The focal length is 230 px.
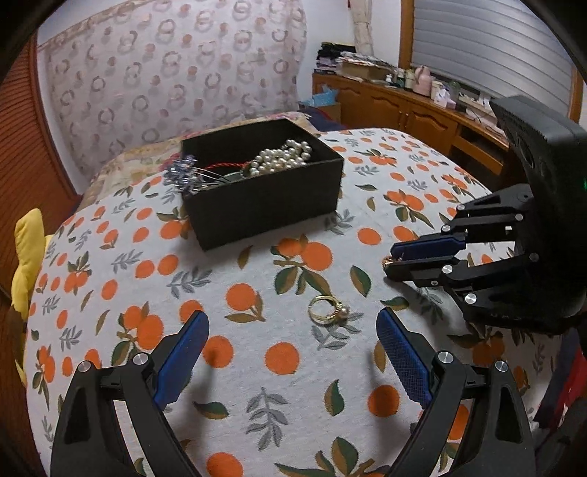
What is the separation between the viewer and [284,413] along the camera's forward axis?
0.102m

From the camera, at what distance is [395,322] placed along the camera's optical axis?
9.6 centimetres

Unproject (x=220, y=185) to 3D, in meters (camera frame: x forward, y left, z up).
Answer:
(0.142, 0.049, 0.043)

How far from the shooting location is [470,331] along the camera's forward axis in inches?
5.00

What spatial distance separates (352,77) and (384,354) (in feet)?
6.496

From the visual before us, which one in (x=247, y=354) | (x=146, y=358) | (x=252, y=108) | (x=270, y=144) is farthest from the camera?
(x=252, y=108)

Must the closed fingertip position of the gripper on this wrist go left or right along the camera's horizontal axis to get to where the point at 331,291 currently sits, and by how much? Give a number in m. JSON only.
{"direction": "right", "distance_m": 0.027}

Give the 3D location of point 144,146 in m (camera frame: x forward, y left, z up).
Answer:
(1.027, 0.888, 0.612)

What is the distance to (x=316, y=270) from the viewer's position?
0.167 meters

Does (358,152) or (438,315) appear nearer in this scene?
(438,315)

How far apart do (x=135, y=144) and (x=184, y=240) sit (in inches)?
79.54

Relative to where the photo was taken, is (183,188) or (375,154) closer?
(183,188)

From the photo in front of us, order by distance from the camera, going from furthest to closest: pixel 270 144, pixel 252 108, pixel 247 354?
1. pixel 252 108
2. pixel 270 144
3. pixel 247 354

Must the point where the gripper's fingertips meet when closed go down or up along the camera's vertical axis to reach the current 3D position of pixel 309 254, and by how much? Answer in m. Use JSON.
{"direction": "up", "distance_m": 0.031}

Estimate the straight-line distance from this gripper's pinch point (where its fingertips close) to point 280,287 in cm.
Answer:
2.9

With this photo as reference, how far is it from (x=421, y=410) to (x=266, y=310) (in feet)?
0.408

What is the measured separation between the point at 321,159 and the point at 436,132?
133.8cm

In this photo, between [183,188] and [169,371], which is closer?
[169,371]

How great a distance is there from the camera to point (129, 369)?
5.8 centimetres

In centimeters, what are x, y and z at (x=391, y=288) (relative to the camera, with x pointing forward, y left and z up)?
(15.6, -7.3, -2.9)

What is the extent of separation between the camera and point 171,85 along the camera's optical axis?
4.208 ft

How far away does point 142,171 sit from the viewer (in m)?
0.869

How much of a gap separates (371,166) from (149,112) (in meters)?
1.979

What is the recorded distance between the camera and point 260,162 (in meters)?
0.228

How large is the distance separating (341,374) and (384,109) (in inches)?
67.47

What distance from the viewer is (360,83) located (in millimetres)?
1355

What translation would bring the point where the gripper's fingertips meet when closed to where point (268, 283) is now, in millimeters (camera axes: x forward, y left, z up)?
(29, 18, 11)
